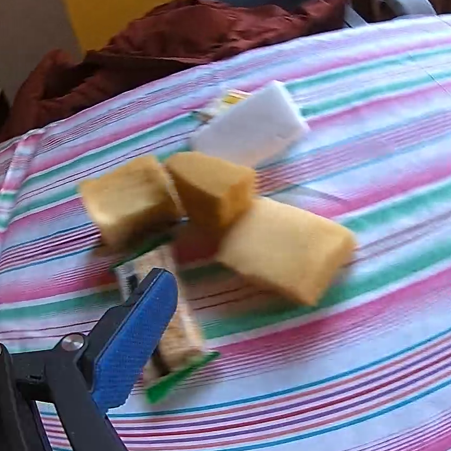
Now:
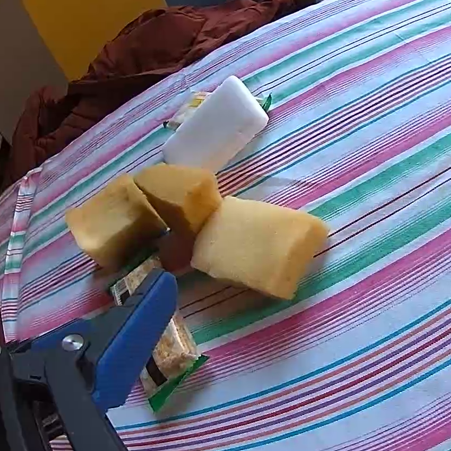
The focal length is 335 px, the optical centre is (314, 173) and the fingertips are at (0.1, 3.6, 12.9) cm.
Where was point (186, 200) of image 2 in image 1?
[225, 193]
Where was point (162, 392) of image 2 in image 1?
[163, 384]
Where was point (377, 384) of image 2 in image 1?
[388, 394]
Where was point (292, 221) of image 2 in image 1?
[327, 231]
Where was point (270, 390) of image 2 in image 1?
[281, 392]
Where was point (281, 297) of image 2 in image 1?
[307, 302]
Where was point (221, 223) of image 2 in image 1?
[254, 221]
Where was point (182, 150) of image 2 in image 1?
[213, 143]
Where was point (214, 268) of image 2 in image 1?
[242, 264]
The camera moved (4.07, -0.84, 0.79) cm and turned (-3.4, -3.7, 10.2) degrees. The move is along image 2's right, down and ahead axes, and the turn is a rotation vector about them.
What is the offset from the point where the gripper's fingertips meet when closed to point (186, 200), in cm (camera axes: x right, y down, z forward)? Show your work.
In image 1: (225, 193)
Lens distortion: too large to triangulate
Depth by eye ≈ 20.0 cm
Right of the camera ≈ -8.1 cm
Down from the camera ≈ 1.7 cm
From the fingertips = (right, down, depth) - fingertips = (-8.1, 1.7, 20.0) - (0.1, 3.6, 12.9) = (-8.2, -1.9, 7.1) cm
Would closing now pinch that exact spot? no
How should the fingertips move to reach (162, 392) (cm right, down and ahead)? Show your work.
In image 1: (163, 384)
Lens distortion: too large to triangulate
Depth by eye ≈ 17.1 cm
Right of the camera ≈ -10.2 cm
Down from the camera ≈ 14.6 cm
From the fingertips = (right, down, depth) - fingertips = (-10.2, 14.6, 17.1) - (0.1, 3.6, 12.9) = (-10.3, 11.0, 4.2) cm
Would closing now pinch that exact spot? no
